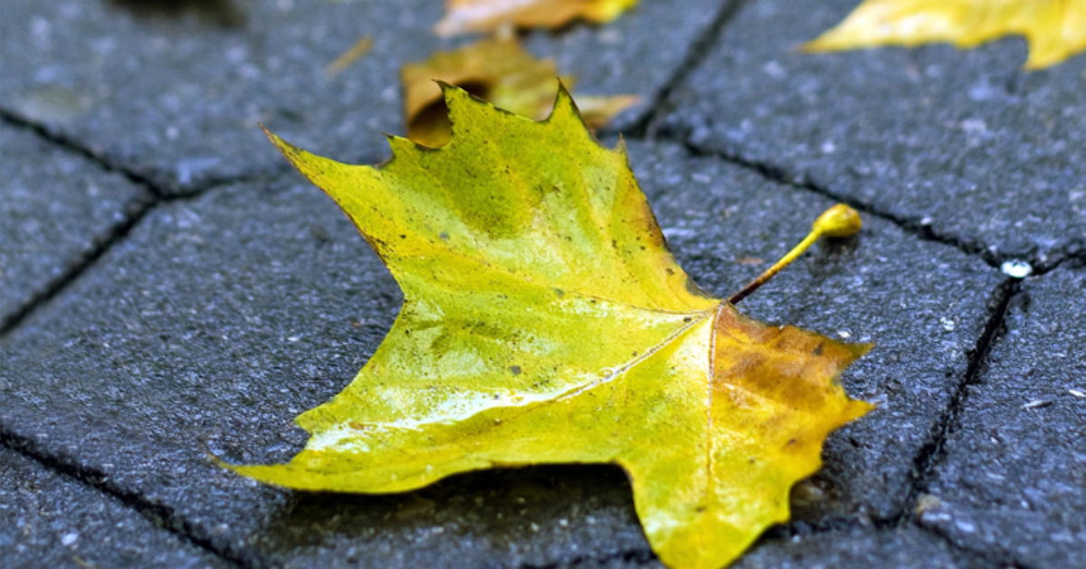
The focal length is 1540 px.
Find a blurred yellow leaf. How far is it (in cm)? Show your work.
Position in the image: (492, 85)
Edge pixels: (405, 87), (637, 98)
Span in pixels = √((637 - 405)² + (98 - 87)²) = 232 px
Real span ≈ 7.5 cm
Distance = focal length · real span / span in pixels = 1540 · 7.5 / 232 = 49.8 cm
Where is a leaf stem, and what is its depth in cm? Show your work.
Position in the image: (820, 228)
Edge pixels: (728, 301), (854, 210)
Span in pixels = √((854 - 728)² + (301 - 210)²) = 155 px
Real span ≈ 4.1 cm
Distance = focal length · real span / span in pixels = 1540 · 4.1 / 155 = 40.7 cm
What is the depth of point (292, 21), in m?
0.56
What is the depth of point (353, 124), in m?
0.49
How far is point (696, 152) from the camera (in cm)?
45.8
